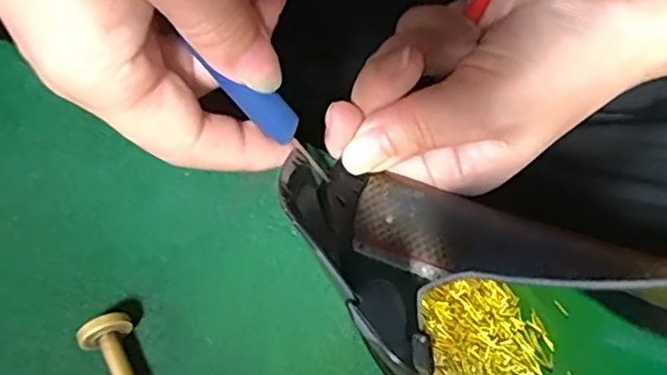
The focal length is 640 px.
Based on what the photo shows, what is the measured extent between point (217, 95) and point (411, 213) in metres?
0.075

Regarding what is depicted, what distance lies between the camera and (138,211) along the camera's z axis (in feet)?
0.741

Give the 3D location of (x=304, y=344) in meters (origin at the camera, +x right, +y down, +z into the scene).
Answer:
(-0.009, 0.050, 0.203)

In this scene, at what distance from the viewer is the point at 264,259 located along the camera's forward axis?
21.6 centimetres

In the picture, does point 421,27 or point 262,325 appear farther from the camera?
point 421,27

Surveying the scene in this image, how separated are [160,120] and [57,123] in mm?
86

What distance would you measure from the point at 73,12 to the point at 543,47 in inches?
5.38

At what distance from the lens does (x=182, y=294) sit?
8.37 inches

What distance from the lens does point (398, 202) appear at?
22.0 centimetres

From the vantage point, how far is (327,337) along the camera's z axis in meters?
0.203

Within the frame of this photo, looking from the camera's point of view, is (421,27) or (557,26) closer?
(557,26)

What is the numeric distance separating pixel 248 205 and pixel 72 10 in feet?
0.315

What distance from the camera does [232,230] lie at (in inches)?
8.73

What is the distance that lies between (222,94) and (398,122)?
0.058 m

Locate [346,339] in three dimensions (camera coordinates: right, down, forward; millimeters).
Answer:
(4, 48, 203)

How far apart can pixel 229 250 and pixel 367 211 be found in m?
0.048

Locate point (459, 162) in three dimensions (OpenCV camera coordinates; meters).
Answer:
(0.044, -0.009, 0.222)

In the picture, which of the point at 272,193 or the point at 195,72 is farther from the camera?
the point at 272,193

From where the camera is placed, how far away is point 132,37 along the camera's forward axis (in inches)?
6.19

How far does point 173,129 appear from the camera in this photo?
180 millimetres

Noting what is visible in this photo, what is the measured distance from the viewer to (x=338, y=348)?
202mm
